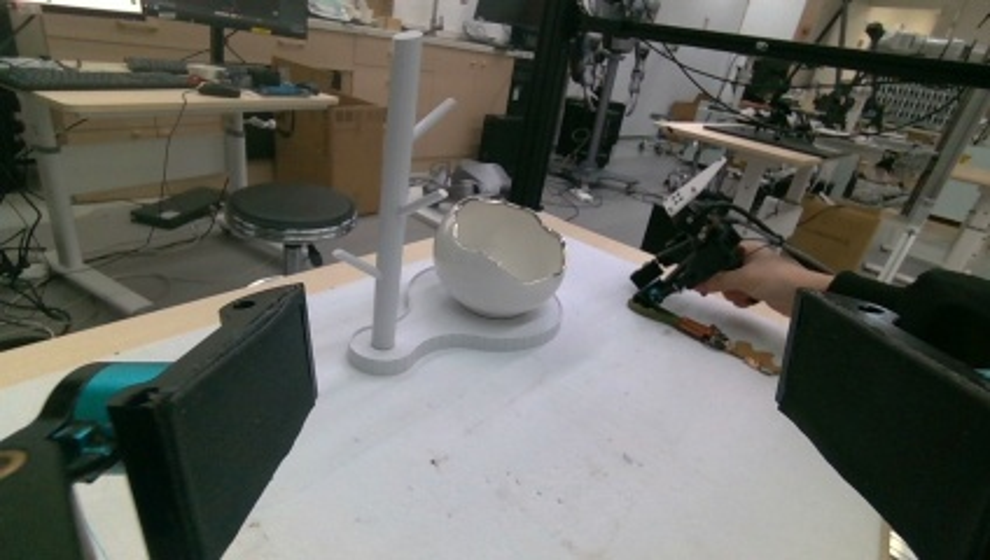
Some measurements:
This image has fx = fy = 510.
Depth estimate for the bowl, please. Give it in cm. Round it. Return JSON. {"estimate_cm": 47}
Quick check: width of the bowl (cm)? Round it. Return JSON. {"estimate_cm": 13}
